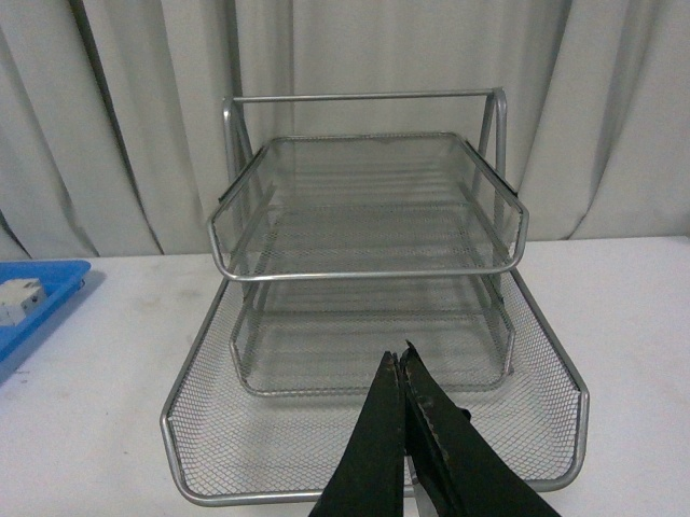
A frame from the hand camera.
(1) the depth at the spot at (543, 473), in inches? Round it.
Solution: 10 in
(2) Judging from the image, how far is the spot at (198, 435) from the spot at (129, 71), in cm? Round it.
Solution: 49 cm
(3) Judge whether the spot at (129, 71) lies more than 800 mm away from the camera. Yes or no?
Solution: No
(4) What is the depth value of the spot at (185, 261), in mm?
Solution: 692 mm
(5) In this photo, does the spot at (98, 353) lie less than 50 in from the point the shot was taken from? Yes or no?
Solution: Yes
